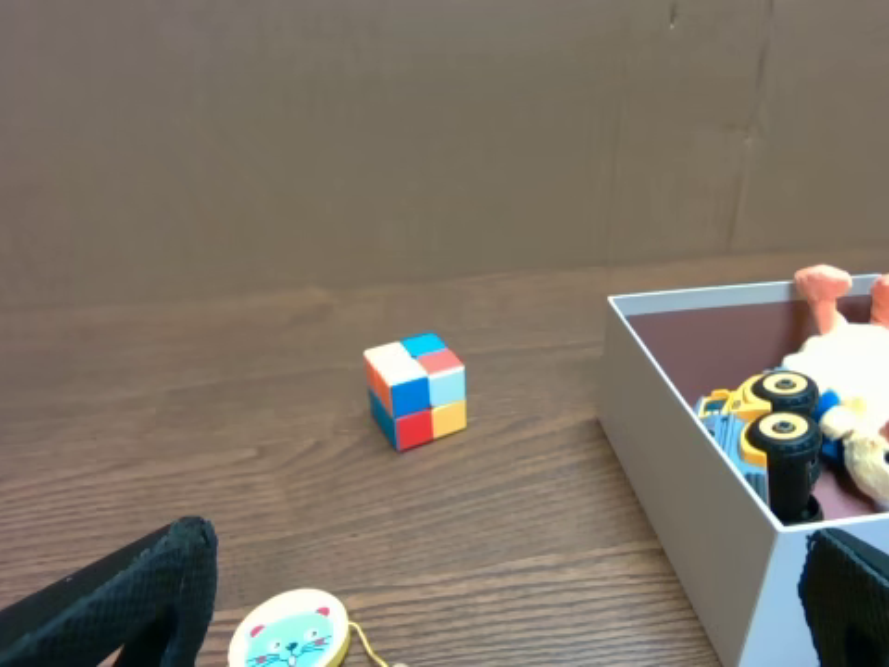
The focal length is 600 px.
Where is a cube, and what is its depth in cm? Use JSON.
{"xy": [413, 367], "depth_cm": 37.1}
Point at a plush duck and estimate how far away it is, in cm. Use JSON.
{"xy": [884, 419], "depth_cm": 33.3}
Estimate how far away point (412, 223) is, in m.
0.586
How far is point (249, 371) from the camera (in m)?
0.462
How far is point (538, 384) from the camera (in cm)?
44.7
